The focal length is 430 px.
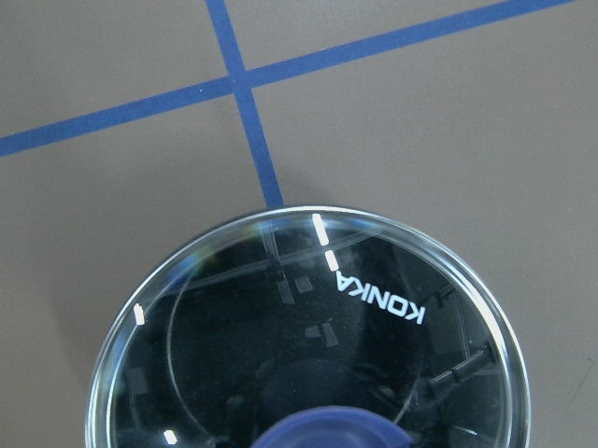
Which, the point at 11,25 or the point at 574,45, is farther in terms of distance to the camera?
the point at 574,45

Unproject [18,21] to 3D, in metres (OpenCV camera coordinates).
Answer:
(-0.152, -0.111, 0.233)

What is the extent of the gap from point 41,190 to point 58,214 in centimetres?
1.6

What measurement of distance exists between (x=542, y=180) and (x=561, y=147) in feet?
0.075

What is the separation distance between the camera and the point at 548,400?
27.3cm

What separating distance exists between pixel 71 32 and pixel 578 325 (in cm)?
34.6

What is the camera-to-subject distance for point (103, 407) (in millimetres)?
205

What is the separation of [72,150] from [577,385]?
1.104 feet

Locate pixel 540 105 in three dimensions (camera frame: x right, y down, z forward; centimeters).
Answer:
(14.5, -7.2, 26.0)

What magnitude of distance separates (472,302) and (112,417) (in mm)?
186

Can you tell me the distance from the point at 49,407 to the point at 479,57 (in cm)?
32.3

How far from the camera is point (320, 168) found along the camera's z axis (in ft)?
0.826

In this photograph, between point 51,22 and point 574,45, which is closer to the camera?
point 51,22

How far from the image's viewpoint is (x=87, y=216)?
0.798 feet

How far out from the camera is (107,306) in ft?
0.812

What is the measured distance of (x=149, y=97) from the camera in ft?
0.792

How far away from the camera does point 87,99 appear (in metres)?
0.239

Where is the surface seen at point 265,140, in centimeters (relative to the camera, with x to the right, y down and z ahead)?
(-1.9, -4.9, 24.8)

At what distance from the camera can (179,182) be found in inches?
9.68

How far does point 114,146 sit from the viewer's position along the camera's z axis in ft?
0.794
